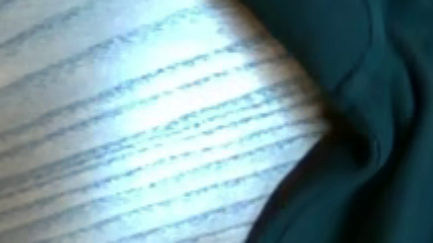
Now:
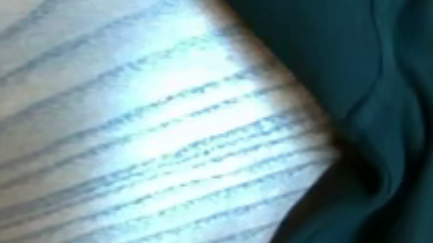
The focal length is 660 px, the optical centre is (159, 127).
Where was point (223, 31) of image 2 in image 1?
[214, 3]
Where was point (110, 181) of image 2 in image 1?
[101, 153]
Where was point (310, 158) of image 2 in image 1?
[300, 131]
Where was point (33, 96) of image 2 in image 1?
[23, 68]
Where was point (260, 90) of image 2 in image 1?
[250, 62]
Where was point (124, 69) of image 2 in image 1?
[115, 42]
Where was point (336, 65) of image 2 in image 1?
[327, 38]
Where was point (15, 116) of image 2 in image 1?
[5, 88]
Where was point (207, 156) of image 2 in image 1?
[198, 129]
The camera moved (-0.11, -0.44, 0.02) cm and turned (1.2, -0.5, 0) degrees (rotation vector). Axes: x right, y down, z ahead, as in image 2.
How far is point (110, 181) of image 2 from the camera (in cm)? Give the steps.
Match in image 1: (101, 153)
Lens distortion: small
Without the rotation = (101, 153) rotated by (-1.2, 0.5, 0) degrees = (107, 167)
Disparity in y = 167 - 181 = -14 px
Pixels from centre = 167 - 127 = 40 px
Depth = (focal length · move down - pixels from centre · move ahead) / disparity = (660 · (-0.44) - 40 · 0.02) / (-14) = (-290.4 - 0.8) / (-14) = -291.2 / (-14) = 20.8 cm
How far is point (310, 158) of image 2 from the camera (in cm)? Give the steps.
Match in image 1: (300, 131)
Lens distortion: small
Without the rotation = (300, 131) rotated by (-1.2, 0.5, 0) degrees = (306, 145)
Disparity in y = 145 - 158 = -13 px
Pixels from centre = 145 - 127 = 18 px
Depth = (focal length · move down - pixels from centre · move ahead) / disparity = (660 · (-0.44) - 18 · 0.02) / (-13) = (-290.4 - 0.36) / (-13) = -290.76 / (-13) = 22.4 cm
